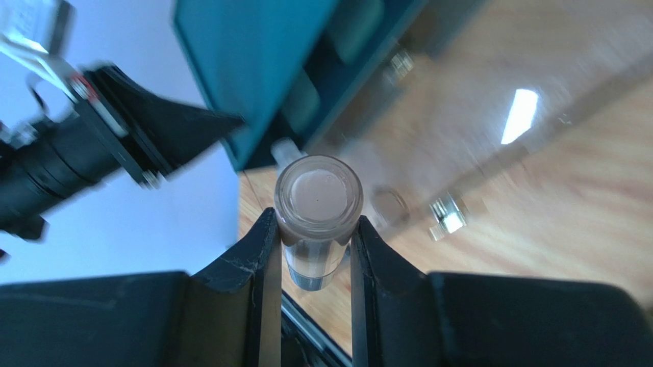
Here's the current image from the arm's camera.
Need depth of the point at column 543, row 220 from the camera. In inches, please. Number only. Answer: 11.0
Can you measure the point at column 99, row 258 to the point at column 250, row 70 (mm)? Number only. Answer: 536
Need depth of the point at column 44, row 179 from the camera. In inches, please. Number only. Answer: 9.7
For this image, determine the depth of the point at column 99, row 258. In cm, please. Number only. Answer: 61.6
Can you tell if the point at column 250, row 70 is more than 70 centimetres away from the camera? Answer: no
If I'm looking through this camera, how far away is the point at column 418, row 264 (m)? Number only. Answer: 0.386
